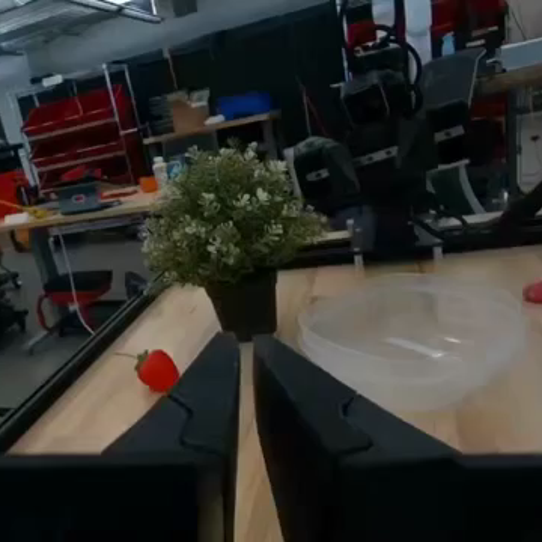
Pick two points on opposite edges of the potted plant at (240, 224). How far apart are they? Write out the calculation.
Real size ≈ 16.1 cm
Opposite edges: (203, 287), (279, 161)
Apparent size = √((279 - 203)² + (287 - 161)²) = 147 px
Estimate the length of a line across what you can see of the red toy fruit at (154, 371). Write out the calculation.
Real size ≈ 3.8 cm
Opposite edges: (143, 382), (170, 356)
Apparent size = √((170 - 143)² + (382 - 356)²) = 37 px
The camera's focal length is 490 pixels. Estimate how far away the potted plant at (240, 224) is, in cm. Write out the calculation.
Distance from the camera = focal length × real size / apparent size = 490 × 16.1 / 147 = 53.7 cm
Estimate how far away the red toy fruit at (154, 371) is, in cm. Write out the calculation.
Distance from the camera = focal length × real size / apparent size = 490 × 3.8 / 37 = 50.3 cm
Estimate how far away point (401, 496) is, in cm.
4.6
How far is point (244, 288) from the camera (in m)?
0.55
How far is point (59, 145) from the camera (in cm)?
503.1
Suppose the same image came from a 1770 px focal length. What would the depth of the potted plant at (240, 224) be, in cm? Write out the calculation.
Distance from the camera = focal length × real size / apparent size = 1770 × 16.1 / 147 = 193.9 cm
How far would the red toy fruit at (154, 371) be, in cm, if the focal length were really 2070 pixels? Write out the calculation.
Distance from the camera = focal length × real size / apparent size = 2070 × 3.8 / 37 = 212.6 cm
